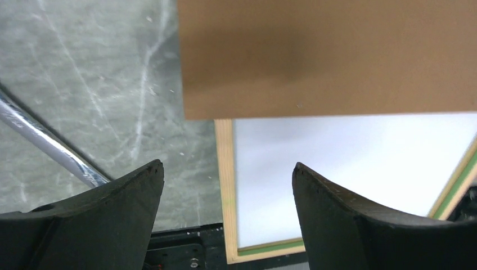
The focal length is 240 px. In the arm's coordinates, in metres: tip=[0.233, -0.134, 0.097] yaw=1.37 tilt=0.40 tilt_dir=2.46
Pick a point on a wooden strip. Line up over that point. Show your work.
Wooden strip: at (224, 127)
Going straight down, the gripper lands at: (215, 117)
Offset right in the image ≈ 0.007 m
Offset up in the image ≈ -0.013 m
Image right, in the arm's axes = (cos(yaw), sin(yaw)) = (cos(1.37), sin(1.37)) = (0.199, 0.980)
Image up, in the arm's axes = (-sin(yaw), cos(yaw)) = (-0.980, 0.199)
Move = offset right · image right + offset up · image up = 0.007 · (0.199, 0.980) + (-0.013) · (-0.980, 0.199) = (0.014, 0.004) m
New position = tip + move = (0.233, -0.134) + (0.014, 0.004) = (0.247, -0.130) m
Length of the move = √(0.014² + 0.004²) = 0.015 m
Lined up to begin with (within 0.02 m)? 0.015 < 0.02, so yes
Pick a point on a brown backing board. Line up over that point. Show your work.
Brown backing board: at (283, 57)
Going straight down, the gripper lands at: (215, 117)
Offset right in the image ≈ 0.055 m
Offset up in the image ≈ 0.048 m
Image right, in the arm's axes = (cos(yaw), sin(yaw)) = (cos(1.37), sin(1.37)) = (0.199, 0.980)
Image up, in the arm's axes = (-sin(yaw), cos(yaw)) = (-0.980, 0.199)
Move = offset right · image right + offset up · image up = 0.055 · (0.199, 0.980) + 0.048 · (-0.980, 0.199) = (-0.036, 0.063) m
New position = tip + move = (0.233, -0.134) + (-0.036, 0.063) = (0.197, -0.071) m
Length of the move = √((-0.036)² + 0.063²) = 0.073 m
Lined up to begin with (within 0.02 m)? 0.073 ≥ 0.02, so no
